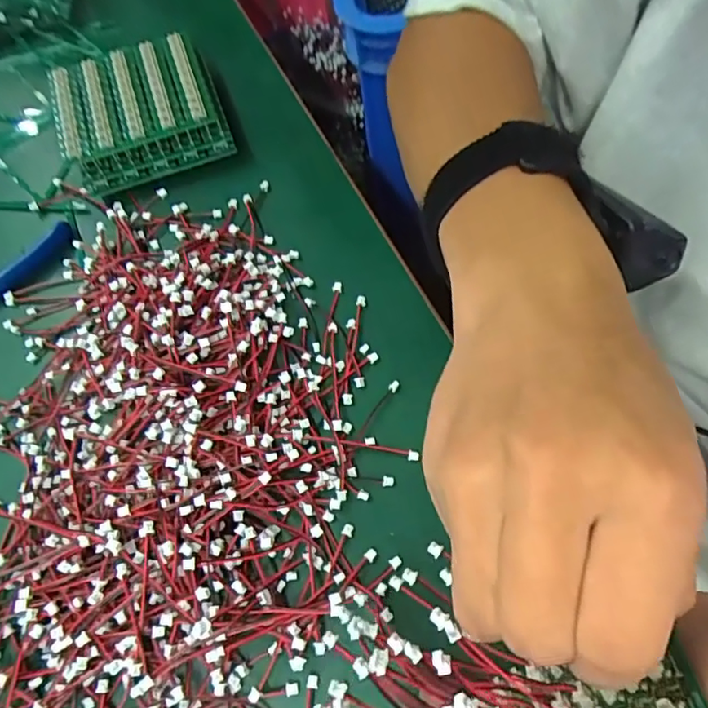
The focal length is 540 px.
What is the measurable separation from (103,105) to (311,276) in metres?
0.16

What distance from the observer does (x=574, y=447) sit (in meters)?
0.12

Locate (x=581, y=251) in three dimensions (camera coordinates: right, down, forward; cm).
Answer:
(7.4, -3.3, 17.6)

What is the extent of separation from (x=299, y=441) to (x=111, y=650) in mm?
111

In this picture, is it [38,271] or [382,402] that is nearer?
[382,402]

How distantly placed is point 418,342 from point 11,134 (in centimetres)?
29.7

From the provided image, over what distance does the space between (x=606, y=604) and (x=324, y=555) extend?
0.13 meters

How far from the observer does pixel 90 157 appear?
1.007 feet

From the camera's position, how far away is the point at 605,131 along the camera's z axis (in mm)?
262

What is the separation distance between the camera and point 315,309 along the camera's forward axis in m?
0.28

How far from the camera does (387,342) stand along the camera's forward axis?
10.82 inches

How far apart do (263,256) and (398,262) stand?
0.239ft

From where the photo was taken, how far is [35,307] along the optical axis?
0.969 feet

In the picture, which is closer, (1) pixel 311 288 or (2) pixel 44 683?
(2) pixel 44 683

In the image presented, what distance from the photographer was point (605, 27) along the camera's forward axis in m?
0.24

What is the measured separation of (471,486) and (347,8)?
423 mm

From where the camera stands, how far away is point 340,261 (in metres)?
0.29

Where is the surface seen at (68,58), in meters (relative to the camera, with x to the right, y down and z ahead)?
(-0.197, -0.204, 0.376)

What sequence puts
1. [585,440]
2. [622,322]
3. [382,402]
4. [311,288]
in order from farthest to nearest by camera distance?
[311,288] > [382,402] > [622,322] > [585,440]

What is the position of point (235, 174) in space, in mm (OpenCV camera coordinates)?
(-70, -105, 320)

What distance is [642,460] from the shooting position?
11.8 centimetres

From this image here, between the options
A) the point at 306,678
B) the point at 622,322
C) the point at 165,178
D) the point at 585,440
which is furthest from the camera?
the point at 165,178
